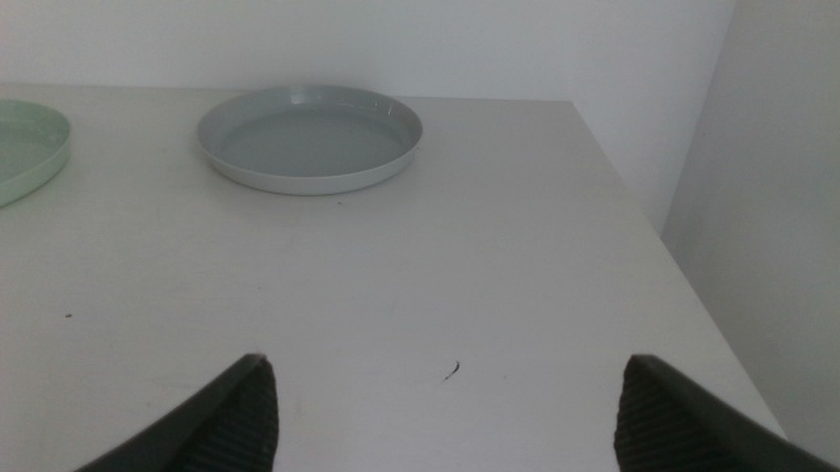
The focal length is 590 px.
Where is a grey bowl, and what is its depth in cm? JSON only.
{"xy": [302, 139], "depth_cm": 52.3}
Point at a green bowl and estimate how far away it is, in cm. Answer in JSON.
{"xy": [33, 125], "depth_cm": 51.7}
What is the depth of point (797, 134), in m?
0.500
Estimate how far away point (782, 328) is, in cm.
51.1
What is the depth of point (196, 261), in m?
0.378
